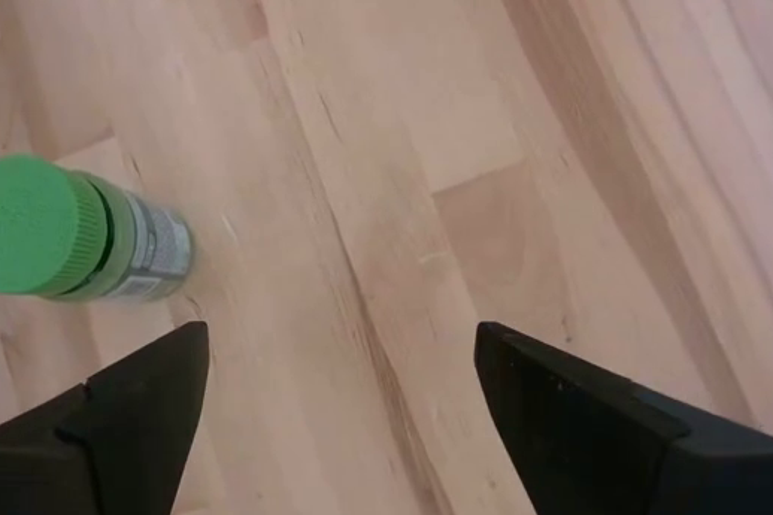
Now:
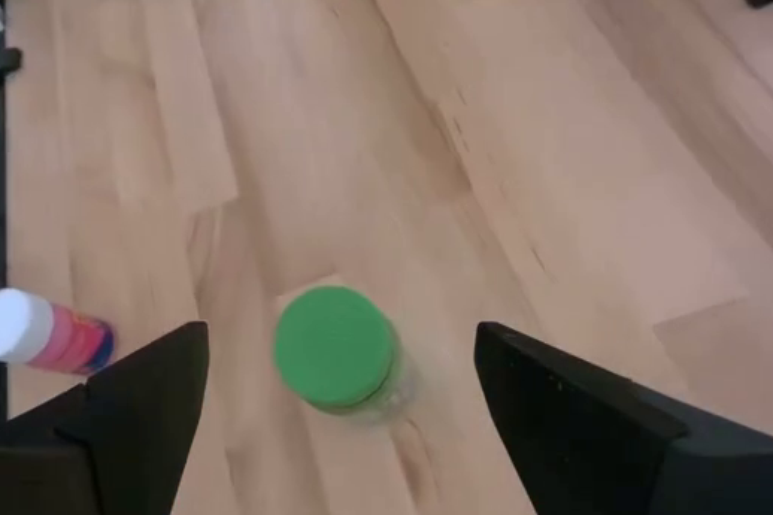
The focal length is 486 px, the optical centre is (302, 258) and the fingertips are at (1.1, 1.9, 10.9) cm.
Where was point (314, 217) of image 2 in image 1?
[89, 66]
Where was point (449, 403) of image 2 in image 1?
[227, 276]
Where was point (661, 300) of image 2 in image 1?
[442, 164]
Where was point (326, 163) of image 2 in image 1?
out of view
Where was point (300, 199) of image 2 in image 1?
[73, 43]
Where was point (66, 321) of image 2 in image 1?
out of view
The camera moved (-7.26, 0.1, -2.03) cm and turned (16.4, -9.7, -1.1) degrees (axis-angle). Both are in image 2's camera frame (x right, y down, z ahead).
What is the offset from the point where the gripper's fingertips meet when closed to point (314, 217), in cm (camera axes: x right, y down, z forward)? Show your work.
Same point in image 1: (89, 66)
Lens distortion: small
With the camera's turn undone = (89, 66) rotated by (-16.4, 9.7, 1.1) degrees = (194, 218)
Disparity in x = 194 − 314 = -120 px
Pixels from centre = 194 − 302 = -108 px
Depth = (focal length × move right − pixels from centre × move ahead) ÷ disparity = (486 × (-7.26) − (-108) × (-2.03)) ÷ (-120) = (-3528.36 − 219.24) ÷ (-120) = -3747.6 ÷ (-120) = 31.2 cm
Right of the camera = (x − centre x) × depth ÷ focal length = (314 − 302) × 31.2 ÷ 486 = 0.8 cm
Down from the camera = (y − centre y) × depth ÷ focal length = (217 − 258) × 31.2 ÷ 486 = -2.6 cm
From the fingertips = (right, down, depth) − fingertips = (0.8, -2.6, 31.2) − (1.1, 1.9, 10.9) = (-0.3, -4.5, 20.3) cm
Would the fingertips close on that exact spot? no
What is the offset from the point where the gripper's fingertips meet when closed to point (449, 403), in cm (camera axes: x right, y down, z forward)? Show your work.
Same point in image 1: (227, 276)
Lens distortion: small
With the camera's turn undone = (227, 276) rotated by (-16.4, 9.7, 1.1) degrees = (307, 419)
Disparity in x = 307 − 449 = -142 px
Pixels from centre = 307 − 302 = 5 px
Depth = (focal length × move right − pixels from centre × move ahead) ÷ disparity = (486 × (-7.26) − 5 × (-2.03)) ÷ (-142) = (-3528.36 − (-10.15)) ÷ (-142) = -3518.21 ÷ (-142) = 24.8 cm
Right of the camera = (x − centre x) × depth ÷ focal length = (449 − 302) × 24.8 ÷ 486 = 7.5 cm
Down from the camera = (y − centre y) × depth ÷ focal length = (403 − 258) × 24.8 ÷ 486 = 7.4 cm
From the fingertips = (right, down, depth) − fingertips = (7.5, 7.4, 24.8) − (1.1, 1.9, 10.9) = (6.4, 5.5, 13.9) cm
Would the fingertips close on that exact spot? no
